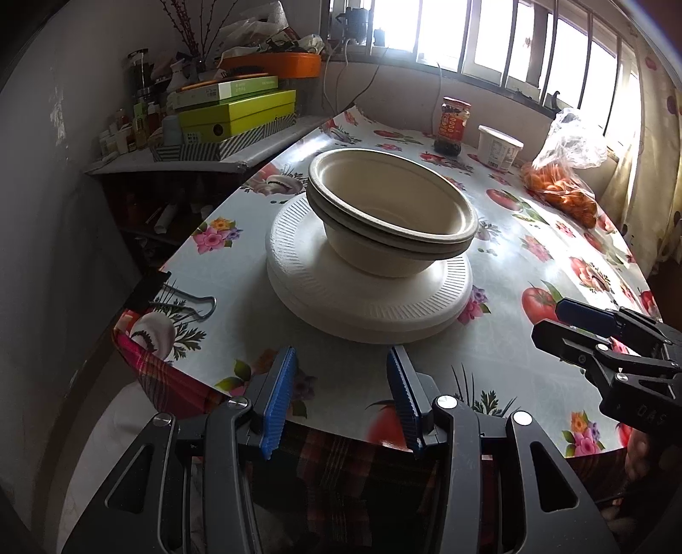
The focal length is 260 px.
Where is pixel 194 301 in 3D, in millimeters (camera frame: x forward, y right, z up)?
(190, -118, -13)

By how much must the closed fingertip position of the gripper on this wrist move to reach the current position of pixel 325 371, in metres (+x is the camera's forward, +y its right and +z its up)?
(0.030, -0.008, -0.020)

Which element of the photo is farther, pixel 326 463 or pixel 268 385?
pixel 326 463

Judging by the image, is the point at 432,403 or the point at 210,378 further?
the point at 210,378

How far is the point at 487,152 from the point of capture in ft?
1.587

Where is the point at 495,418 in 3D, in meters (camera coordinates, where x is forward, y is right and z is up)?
(0.067, 0.051, -0.043)

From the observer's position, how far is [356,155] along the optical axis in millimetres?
211

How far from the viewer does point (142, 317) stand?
0.174 metres

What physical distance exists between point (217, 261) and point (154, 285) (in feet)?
0.220

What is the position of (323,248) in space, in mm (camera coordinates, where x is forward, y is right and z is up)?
(212, -13, 31)

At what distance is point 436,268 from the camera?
213 millimetres

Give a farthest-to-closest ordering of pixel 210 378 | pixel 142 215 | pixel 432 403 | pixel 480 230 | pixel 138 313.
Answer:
1. pixel 142 215
2. pixel 480 230
3. pixel 138 313
4. pixel 210 378
5. pixel 432 403

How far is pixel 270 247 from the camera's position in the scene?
0.187 meters

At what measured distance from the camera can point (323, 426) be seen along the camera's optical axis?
135 millimetres

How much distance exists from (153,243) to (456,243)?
0.976 m

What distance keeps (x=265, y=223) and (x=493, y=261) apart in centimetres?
25.0

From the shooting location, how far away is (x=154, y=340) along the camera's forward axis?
16.2 centimetres

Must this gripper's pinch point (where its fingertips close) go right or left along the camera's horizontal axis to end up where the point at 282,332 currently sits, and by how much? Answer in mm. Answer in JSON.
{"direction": "left", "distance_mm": 39}

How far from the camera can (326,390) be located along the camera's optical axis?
151 mm

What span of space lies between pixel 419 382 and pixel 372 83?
837mm

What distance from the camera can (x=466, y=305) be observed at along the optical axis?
20.4cm

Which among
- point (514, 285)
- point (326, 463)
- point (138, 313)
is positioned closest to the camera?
point (326, 463)

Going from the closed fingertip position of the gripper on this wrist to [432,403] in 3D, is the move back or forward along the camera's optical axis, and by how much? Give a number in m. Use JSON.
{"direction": "back", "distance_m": 0.053}

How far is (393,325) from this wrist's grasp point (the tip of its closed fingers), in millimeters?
44

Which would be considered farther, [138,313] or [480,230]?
[480,230]

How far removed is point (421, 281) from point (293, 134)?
20.54 inches

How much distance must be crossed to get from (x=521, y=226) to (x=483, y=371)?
10.57 inches
